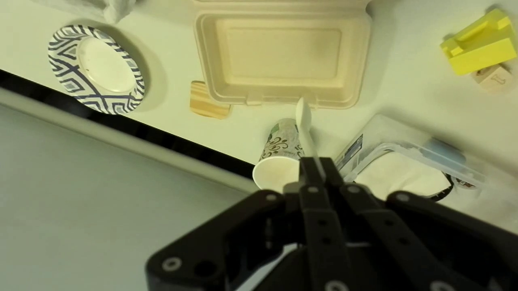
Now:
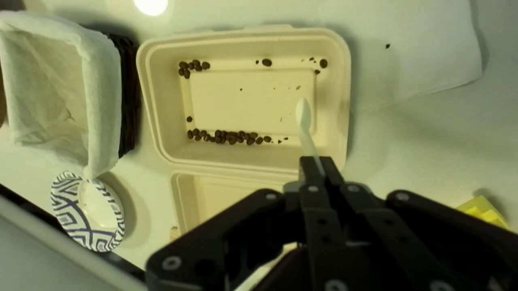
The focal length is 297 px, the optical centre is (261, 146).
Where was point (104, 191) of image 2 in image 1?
[117, 46]
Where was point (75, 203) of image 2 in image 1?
[76, 68]
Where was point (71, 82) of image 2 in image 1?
out of view
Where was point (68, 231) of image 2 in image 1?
[78, 98]
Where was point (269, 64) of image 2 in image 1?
out of view
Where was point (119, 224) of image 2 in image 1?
[138, 81]
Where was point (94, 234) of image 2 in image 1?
[107, 99]
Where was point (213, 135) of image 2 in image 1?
out of view
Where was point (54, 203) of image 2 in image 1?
[55, 68]
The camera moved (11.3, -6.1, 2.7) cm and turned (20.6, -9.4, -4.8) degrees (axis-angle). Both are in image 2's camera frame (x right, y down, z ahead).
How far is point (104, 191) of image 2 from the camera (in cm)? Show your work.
Match in image 1: (117, 46)
Lens distortion: small
Without the rotation = (117, 46) rotated by (-20.6, 9.4, 4.8) degrees = (183, 151)
Parallax in x = 183 - 104 = 79 px
Pixels from centre = 183 - 261 = -78 px
Depth = (focal length * move right - pixels from centre * move ahead) / parallax = (297 * 11.3 - (-78) * 2.7) / 79 = (3356.1 - (-210.6)) / 79 = 3566.7 / 79 = 45.1 cm
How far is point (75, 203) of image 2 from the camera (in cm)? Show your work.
Match in image 1: (76, 68)
Lens distortion: small
Without the rotation = (76, 68) rotated by (-20.6, 9.4, 4.8) degrees = (145, 167)
Parallax in x = 145 - 75 = 70 px
Pixels from centre = 145 - 261 = -116 px
Depth = (focal length * move right - pixels from centre * move ahead) / parallax = (297 * 11.3 - (-116) * 2.7) / 70 = (3356.1 - (-313.2)) / 70 = 3669.3 / 70 = 52.4 cm
